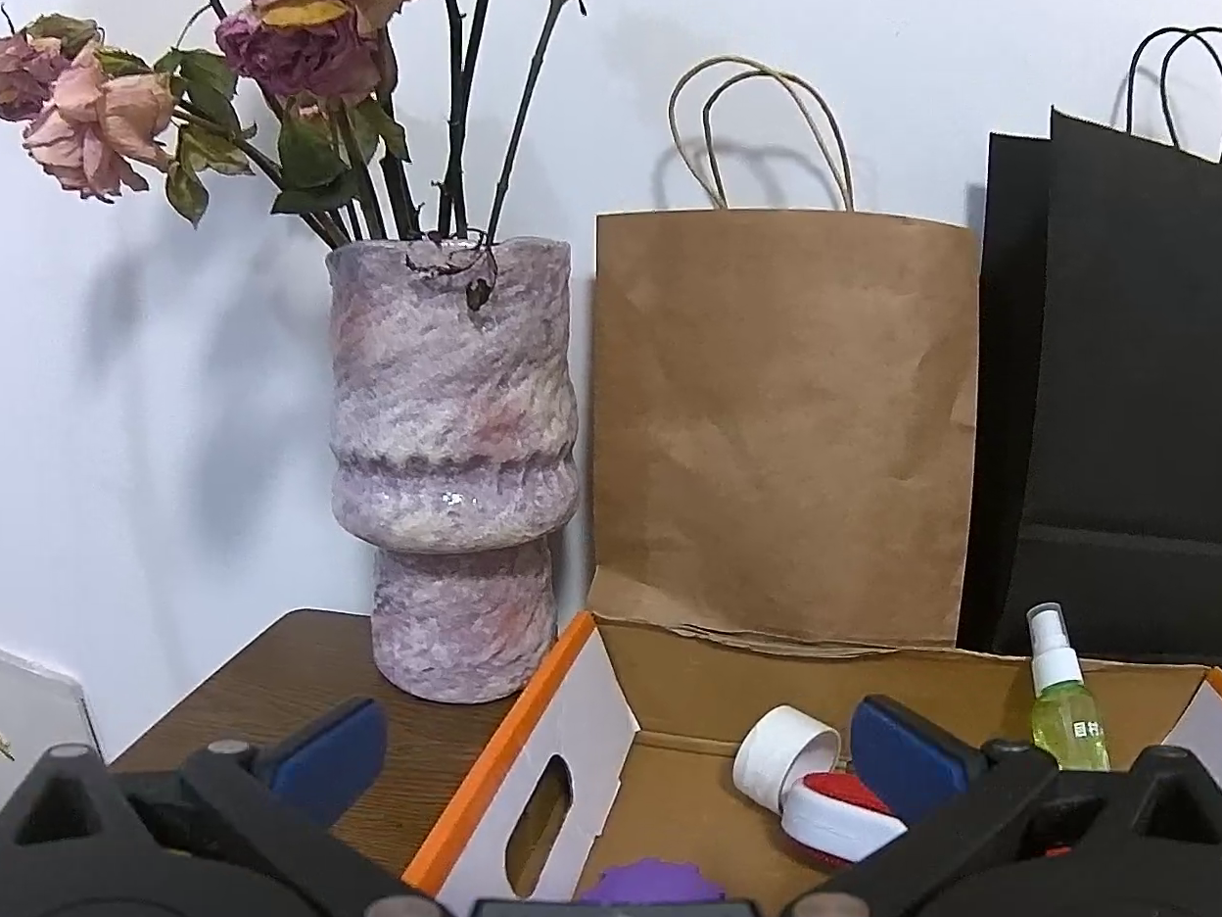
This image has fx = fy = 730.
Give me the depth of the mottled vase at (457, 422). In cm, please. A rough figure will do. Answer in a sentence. From where the picture was taken, the mottled vase at (457, 422) is about 32 centimetres away.
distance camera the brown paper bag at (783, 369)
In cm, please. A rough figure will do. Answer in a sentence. The brown paper bag at (783, 369) appears at a camera distance of 35 centimetres.
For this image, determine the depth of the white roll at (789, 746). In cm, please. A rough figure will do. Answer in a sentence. The z-distance from the camera to the white roll at (789, 746) is 29 centimetres.
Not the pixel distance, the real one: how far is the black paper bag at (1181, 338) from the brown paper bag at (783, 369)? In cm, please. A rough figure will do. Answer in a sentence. Measured in 3D, the distance from the black paper bag at (1181, 338) to the brown paper bag at (783, 369) is 21 centimetres.
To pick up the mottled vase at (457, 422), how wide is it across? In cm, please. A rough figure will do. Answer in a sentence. The true width of the mottled vase at (457, 422) is 12 centimetres.
